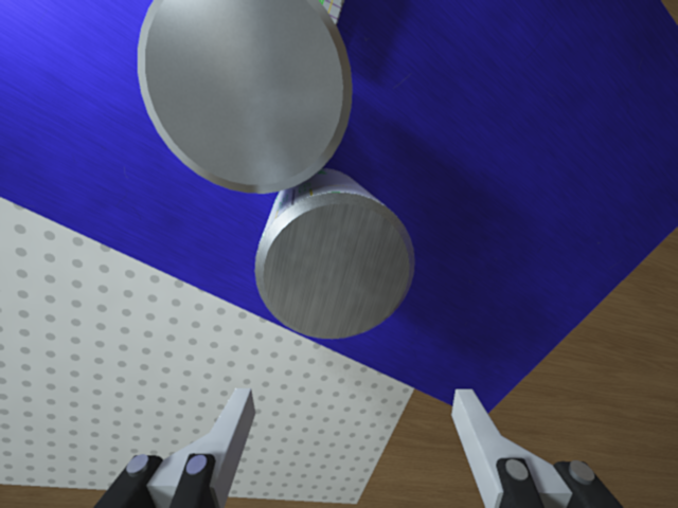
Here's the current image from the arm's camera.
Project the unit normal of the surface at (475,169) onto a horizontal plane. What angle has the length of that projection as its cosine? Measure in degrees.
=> 90 deg
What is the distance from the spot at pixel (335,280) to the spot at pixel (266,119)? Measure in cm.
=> 7.1 cm
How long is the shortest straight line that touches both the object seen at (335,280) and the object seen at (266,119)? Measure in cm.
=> 0.6 cm
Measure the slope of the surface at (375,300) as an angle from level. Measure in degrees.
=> 0 deg
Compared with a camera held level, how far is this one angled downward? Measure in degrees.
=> 67 deg
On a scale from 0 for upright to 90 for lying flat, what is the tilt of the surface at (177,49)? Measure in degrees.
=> 90 deg
